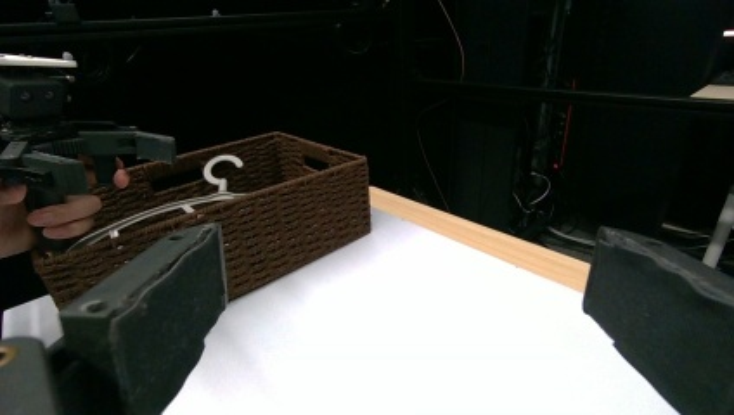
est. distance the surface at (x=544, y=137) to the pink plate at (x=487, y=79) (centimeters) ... no pink plate in this image
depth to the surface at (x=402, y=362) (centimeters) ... 36
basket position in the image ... (x=286, y=208)
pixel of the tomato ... tomato not found
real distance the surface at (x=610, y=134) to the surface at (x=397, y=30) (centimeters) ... 92
